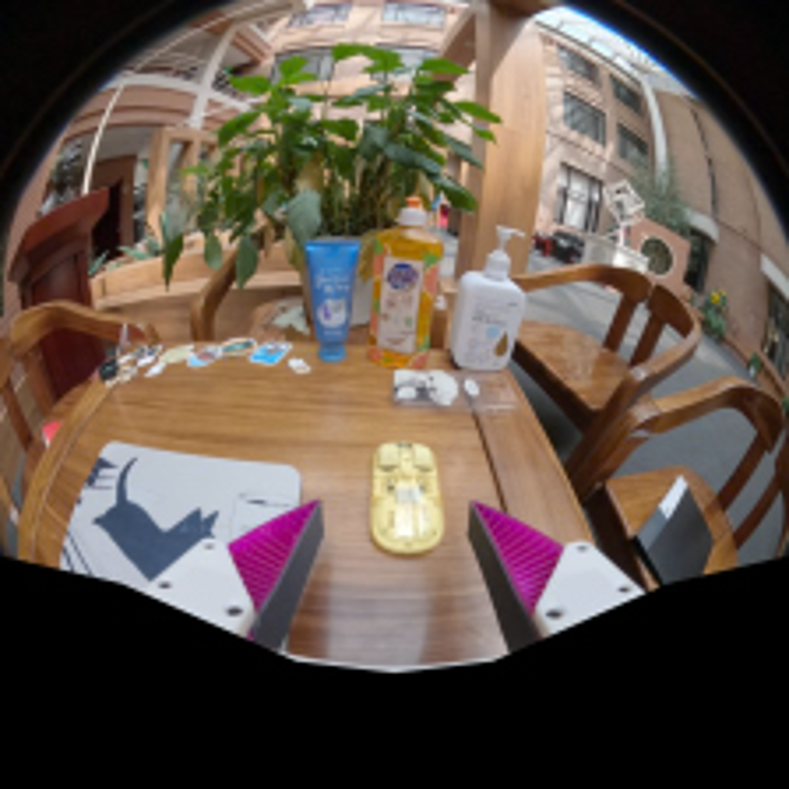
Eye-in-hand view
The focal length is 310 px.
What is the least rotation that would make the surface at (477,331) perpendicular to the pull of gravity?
89°

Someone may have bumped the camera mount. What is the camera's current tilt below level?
36°

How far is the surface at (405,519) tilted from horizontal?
5°

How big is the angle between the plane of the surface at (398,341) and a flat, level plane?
89°

